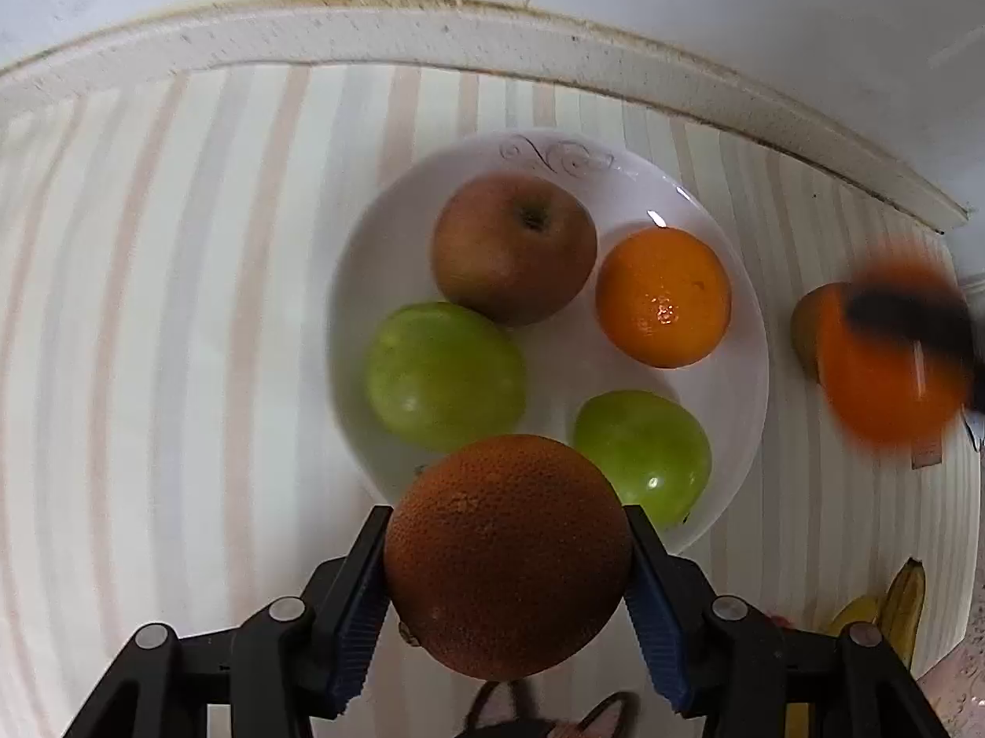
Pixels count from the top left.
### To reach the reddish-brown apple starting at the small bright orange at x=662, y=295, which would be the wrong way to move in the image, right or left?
Right

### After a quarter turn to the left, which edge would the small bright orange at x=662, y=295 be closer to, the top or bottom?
Top

